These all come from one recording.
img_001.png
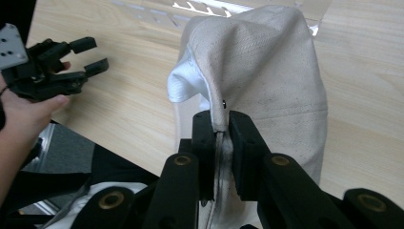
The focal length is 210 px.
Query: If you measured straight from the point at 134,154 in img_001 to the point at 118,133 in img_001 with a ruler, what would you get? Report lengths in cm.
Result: Close to 4.9 cm.
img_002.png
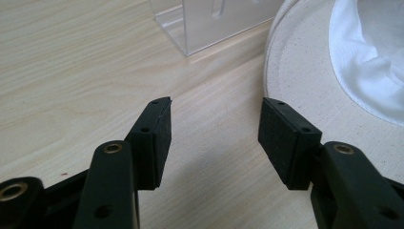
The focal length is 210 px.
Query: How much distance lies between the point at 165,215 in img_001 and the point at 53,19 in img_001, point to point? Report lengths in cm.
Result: Roughly 54.9 cm.
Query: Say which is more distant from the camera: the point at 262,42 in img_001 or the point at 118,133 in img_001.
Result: The point at 118,133 in img_001 is the more distant one.
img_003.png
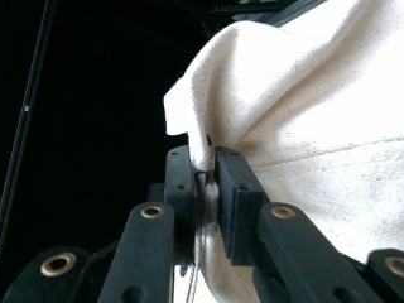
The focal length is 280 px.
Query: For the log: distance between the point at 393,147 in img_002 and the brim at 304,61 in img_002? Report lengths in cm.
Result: Best guess: 7.7 cm.
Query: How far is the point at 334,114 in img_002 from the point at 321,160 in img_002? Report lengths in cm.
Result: Straight line: 8.3 cm.
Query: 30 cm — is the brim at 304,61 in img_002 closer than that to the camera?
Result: yes
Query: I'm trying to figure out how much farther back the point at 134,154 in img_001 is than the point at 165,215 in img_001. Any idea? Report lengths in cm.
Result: Approximately 33.1 cm.
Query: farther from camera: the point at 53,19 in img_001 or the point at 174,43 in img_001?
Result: The point at 53,19 in img_001 is more distant.
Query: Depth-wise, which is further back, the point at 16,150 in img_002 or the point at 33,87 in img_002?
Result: The point at 33,87 in img_002 is further away.
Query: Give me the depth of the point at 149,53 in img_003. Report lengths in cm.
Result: Estimated at 126.9 cm.
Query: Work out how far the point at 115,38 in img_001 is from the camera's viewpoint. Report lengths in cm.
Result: It's about 39.3 cm away.
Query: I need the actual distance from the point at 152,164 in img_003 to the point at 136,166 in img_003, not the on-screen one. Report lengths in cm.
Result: Roughly 7.4 cm in a straight line.
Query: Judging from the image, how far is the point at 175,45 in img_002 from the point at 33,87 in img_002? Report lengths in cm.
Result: Best guess: 11.9 cm.
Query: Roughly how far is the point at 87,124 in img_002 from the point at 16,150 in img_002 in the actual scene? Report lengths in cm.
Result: Best guess: 4.5 cm.
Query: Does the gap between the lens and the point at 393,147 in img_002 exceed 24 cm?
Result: no
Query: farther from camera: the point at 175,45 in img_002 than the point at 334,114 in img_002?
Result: yes
